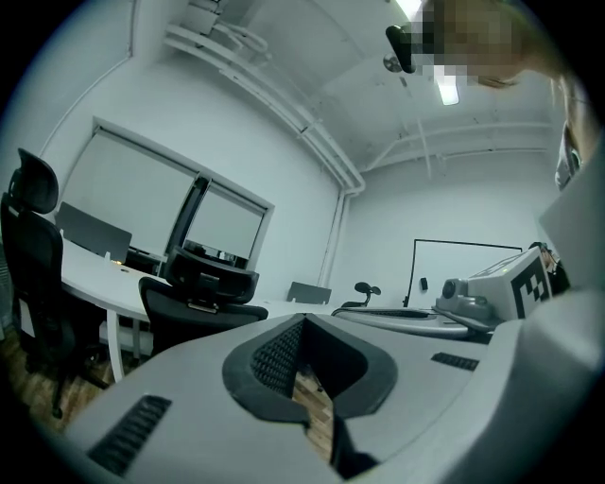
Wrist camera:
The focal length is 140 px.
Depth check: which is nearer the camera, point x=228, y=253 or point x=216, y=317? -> Between point x=228, y=253 and point x=216, y=317, the one closer to the camera is point x=216, y=317.
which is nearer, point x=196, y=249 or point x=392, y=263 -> Checking point x=196, y=249 against point x=392, y=263, the one with less depth is point x=196, y=249.
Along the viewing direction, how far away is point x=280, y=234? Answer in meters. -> The depth of point x=280, y=234 is 1.57 m.
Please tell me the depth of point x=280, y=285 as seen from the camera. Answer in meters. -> Seen from the camera, point x=280, y=285 lies at a depth of 1.57 m.
